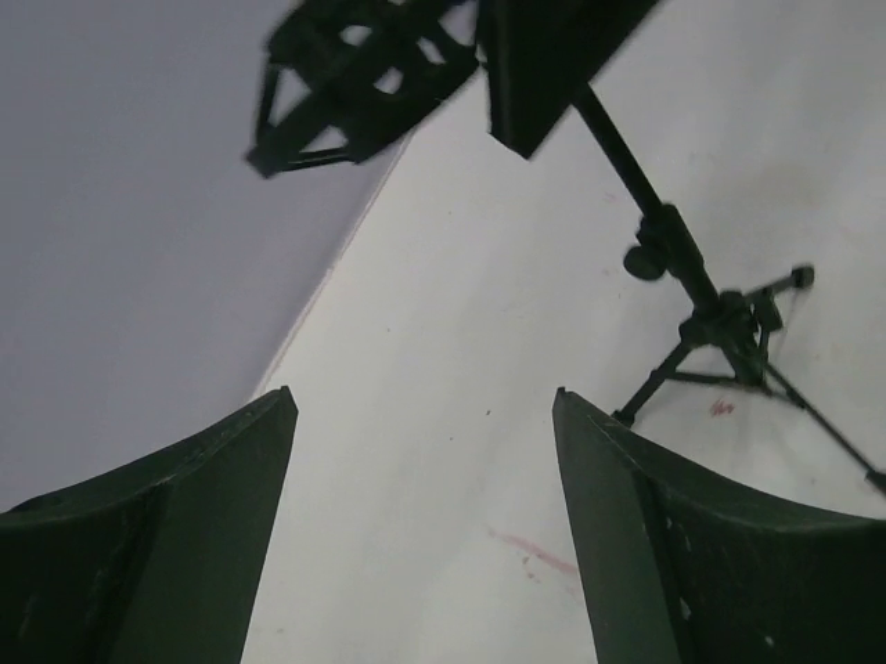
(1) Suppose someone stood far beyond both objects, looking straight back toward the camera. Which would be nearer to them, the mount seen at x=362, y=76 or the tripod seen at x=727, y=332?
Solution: The tripod
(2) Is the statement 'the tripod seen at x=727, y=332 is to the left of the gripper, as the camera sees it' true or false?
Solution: False
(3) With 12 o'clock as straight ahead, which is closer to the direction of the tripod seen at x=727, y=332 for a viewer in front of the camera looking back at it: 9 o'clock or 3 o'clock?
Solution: 9 o'clock
